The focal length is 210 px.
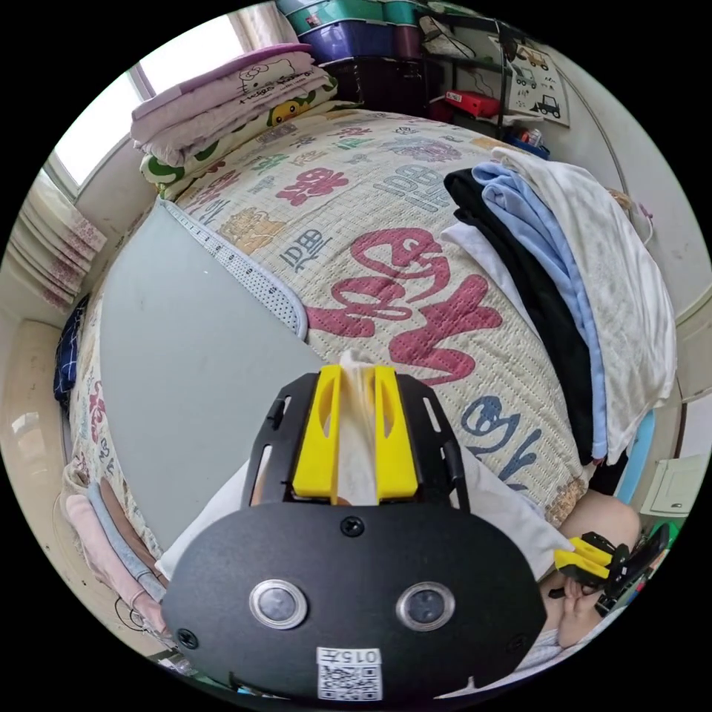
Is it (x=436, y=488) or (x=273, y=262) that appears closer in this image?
(x=436, y=488)

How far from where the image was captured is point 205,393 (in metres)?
0.236

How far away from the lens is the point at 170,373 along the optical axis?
10.02 inches

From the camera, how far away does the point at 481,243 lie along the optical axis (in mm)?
222

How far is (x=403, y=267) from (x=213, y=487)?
38.5 cm

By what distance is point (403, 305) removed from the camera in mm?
251

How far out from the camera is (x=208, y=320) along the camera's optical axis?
0.267 metres

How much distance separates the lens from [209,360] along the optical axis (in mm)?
248

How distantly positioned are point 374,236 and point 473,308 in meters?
0.177

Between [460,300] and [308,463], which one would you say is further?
[460,300]

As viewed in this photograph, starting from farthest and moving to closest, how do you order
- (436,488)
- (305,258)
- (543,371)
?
1. (305,258)
2. (543,371)
3. (436,488)

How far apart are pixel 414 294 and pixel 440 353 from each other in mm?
83

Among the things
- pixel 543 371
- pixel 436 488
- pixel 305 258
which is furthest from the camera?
pixel 305 258

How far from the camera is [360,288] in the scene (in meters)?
0.263

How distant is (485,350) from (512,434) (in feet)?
0.348

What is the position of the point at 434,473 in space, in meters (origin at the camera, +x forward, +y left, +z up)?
(0.065, -0.027, -0.039)

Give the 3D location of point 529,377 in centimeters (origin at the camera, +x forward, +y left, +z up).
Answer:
(20.4, -21.0, -1.6)

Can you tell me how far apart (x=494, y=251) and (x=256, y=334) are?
33.1cm

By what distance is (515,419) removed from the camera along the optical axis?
0.198 m

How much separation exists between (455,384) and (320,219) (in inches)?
13.23

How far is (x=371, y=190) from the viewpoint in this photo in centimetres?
31.5

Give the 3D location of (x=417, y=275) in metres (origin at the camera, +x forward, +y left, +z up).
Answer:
(0.257, -0.079, 0.117)

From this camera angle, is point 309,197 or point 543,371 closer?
point 543,371
